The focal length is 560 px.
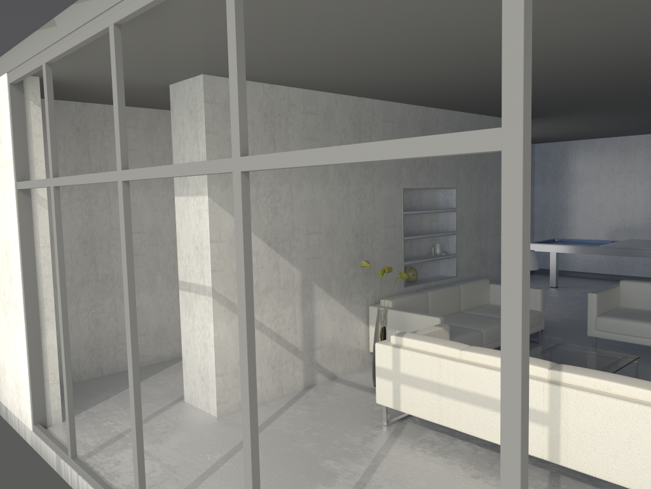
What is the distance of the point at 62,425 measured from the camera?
4.13 meters

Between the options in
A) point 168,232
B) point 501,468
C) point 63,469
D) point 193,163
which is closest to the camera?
point 501,468

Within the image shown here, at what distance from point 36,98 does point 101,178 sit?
162cm

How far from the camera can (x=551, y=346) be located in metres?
5.19

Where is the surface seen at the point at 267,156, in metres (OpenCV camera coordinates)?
(-0.19, -0.28, 1.81)

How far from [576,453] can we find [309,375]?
7.76 ft

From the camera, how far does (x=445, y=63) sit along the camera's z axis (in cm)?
385

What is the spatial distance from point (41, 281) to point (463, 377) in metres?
2.98

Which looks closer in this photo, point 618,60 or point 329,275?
point 618,60

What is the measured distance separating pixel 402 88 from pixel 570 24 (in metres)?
1.86

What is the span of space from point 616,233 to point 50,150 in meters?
9.34

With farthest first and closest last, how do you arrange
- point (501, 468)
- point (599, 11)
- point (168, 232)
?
point (168, 232)
point (599, 11)
point (501, 468)

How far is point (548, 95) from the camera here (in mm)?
5222

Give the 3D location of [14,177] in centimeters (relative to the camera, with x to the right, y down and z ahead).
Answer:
(-214, -46, 387)

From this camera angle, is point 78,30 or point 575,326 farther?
point 575,326

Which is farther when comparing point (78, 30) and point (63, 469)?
point (63, 469)

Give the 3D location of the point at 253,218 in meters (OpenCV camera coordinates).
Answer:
(-0.55, -0.20, 4.35)

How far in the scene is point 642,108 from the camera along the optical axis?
20.5 feet

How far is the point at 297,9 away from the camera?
2.65m

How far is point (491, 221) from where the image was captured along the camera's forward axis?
22.1 ft

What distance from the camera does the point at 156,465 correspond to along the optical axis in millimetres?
3465

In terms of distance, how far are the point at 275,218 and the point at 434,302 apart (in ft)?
6.60

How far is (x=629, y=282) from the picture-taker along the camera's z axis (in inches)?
232
